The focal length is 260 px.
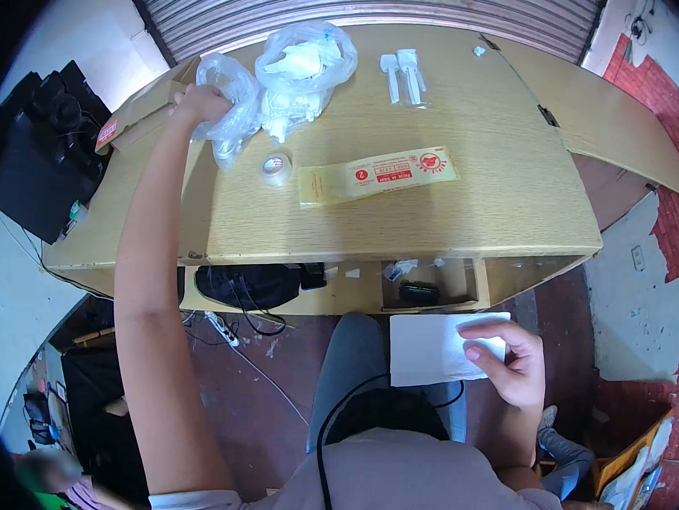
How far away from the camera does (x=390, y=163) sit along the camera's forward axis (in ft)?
1.002

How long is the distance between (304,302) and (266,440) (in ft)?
2.556

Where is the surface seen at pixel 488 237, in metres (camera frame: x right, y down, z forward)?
(0.172, -0.021, 0.266)

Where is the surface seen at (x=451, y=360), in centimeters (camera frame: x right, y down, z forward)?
(11.2, 10.7, 23.2)

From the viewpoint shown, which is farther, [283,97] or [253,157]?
[253,157]

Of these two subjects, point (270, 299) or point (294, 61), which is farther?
point (270, 299)

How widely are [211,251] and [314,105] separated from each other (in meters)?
0.255

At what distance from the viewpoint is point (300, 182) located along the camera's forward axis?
31.6 centimetres

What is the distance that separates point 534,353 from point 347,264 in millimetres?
633

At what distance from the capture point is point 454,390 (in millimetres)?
481

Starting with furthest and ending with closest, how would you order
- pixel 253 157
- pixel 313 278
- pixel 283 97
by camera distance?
pixel 313 278 → pixel 253 157 → pixel 283 97

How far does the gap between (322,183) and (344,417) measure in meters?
0.399

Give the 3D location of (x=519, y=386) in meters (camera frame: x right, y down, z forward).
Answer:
(0.178, 0.131, 0.189)

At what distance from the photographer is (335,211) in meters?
0.302

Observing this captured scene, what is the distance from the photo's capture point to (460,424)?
0.449m

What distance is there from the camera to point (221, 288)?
68.5cm

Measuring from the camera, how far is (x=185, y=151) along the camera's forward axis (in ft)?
0.831

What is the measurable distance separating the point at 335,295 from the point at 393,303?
169 mm

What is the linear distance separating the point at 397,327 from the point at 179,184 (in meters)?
0.287

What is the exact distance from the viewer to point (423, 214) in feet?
0.936

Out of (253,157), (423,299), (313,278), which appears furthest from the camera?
(313,278)

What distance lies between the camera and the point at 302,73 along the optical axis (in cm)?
35.0
